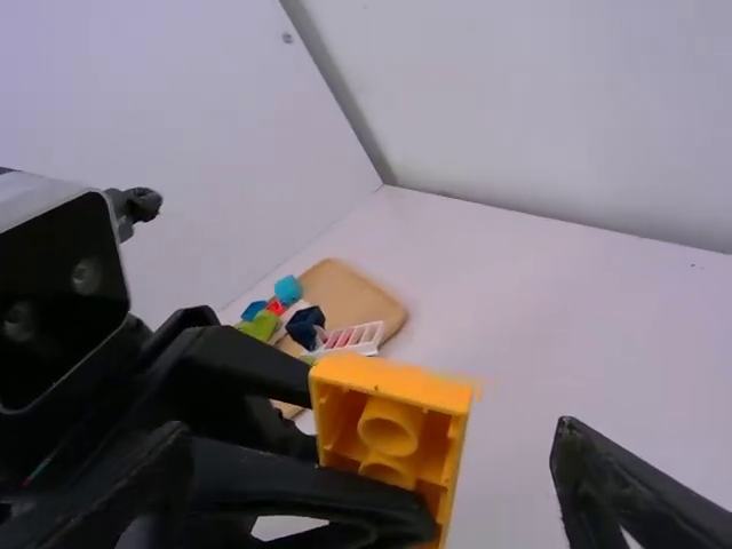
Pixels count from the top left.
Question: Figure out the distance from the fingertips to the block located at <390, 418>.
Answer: Around 0.9 cm to the block located at <390, 418>.

